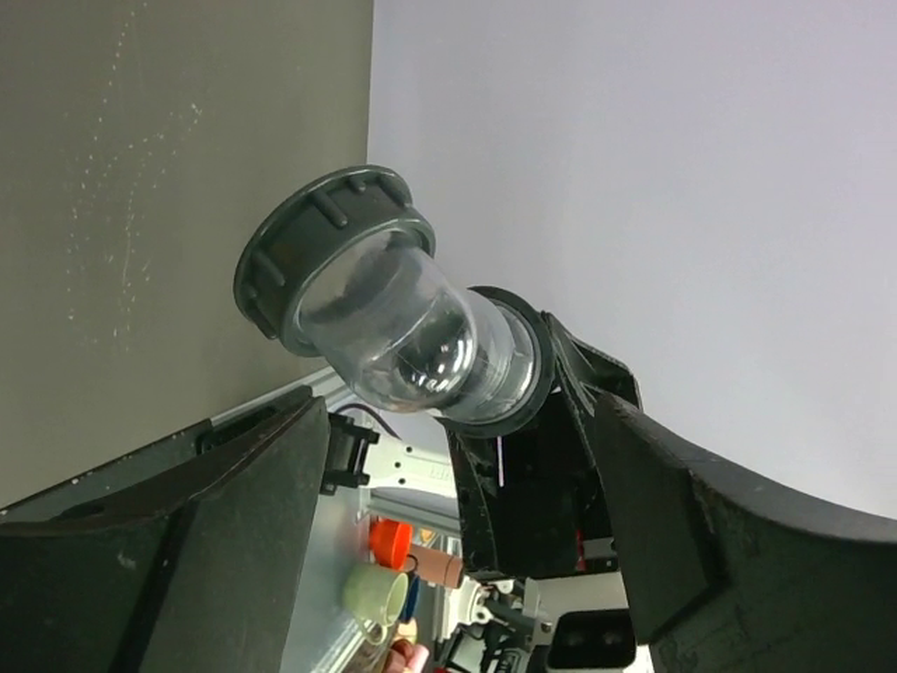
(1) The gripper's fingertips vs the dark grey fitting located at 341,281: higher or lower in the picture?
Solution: The gripper's fingertips are lower in the picture.
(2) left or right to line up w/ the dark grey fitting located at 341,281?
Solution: The answer is left.
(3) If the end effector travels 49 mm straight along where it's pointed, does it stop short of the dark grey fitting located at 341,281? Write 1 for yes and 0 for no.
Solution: 0
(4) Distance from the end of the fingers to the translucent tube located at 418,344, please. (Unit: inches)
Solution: Distance is 0.9 in.
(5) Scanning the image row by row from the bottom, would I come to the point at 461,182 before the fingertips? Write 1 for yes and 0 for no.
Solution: 0.
